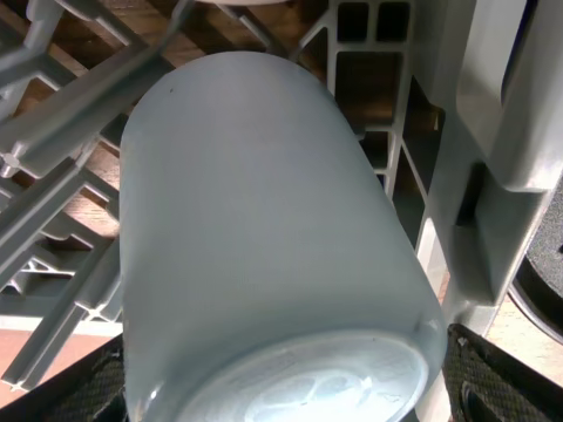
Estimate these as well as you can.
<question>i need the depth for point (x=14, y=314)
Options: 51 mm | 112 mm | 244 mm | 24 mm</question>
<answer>244 mm</answer>
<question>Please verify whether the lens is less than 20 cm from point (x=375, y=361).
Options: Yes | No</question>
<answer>Yes</answer>
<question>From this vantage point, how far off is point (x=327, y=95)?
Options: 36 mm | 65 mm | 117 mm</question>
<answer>117 mm</answer>
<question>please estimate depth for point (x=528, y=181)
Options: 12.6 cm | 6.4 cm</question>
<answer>6.4 cm</answer>
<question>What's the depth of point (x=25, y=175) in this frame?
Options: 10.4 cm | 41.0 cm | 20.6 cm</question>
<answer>20.6 cm</answer>
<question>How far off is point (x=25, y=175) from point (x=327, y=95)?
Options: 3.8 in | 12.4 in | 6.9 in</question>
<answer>6.9 in</answer>
